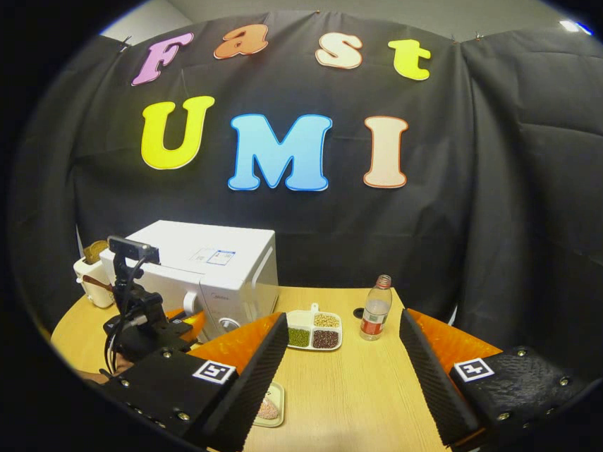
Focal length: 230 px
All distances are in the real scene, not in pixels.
distance point (315, 180) to point (161, 228) - 54.3cm.
distance point (192, 316) to point (161, 287) - 10.8cm.
point (315, 180)/point (192, 316) farther from lens - Point (315, 180).
point (312, 166) to point (492, 215) straight line - 60.3cm.
measured depth of point (375, 389) - 34.2cm.
point (161, 228) camera range - 61.6cm.
camera range to point (161, 287) - 38.6cm.
point (492, 215) z-depth - 47.5cm.
